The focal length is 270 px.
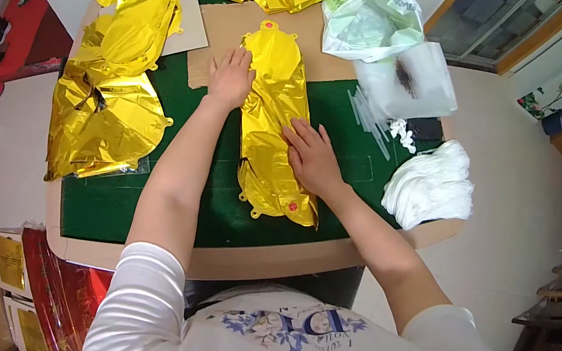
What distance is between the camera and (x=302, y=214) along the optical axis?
0.493 m

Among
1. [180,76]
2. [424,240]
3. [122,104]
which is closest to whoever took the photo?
[122,104]

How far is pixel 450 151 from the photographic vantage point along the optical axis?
0.557 m

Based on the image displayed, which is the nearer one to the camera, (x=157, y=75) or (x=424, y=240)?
(x=157, y=75)

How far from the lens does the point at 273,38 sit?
0.545 m

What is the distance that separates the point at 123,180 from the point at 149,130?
0.107m

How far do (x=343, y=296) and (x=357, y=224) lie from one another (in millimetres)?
272

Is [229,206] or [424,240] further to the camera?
[424,240]

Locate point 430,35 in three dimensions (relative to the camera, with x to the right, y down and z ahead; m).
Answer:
(1.161, -1.000, 1.639)

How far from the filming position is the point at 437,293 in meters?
0.308

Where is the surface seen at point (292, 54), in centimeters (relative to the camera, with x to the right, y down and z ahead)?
(2.8, -25.7, 54.4)

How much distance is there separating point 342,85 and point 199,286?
54.3 cm

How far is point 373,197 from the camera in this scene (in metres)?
0.525

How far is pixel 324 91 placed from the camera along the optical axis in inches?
21.81

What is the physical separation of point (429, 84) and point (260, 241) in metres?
0.537

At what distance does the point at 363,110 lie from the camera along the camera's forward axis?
0.556 m

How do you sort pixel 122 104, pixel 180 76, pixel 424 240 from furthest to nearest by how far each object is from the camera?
pixel 424 240 → pixel 180 76 → pixel 122 104

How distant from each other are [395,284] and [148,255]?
329 mm

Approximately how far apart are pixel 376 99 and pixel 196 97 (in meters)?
0.385

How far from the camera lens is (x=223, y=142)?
496 millimetres

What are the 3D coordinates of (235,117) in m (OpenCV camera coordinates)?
(-0.086, -0.110, 0.508)

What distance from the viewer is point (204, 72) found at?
50.6cm
